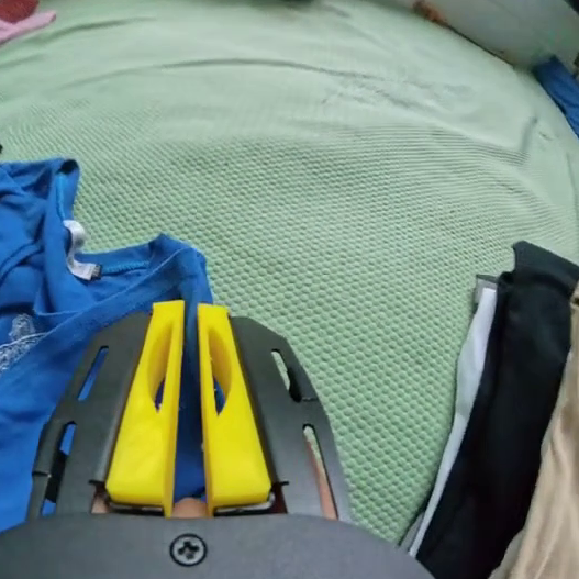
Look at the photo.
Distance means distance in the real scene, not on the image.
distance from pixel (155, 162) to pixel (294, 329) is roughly 20.1 cm
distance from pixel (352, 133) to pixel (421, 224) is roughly 12.5 cm
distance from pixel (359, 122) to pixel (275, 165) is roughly 13.7 cm
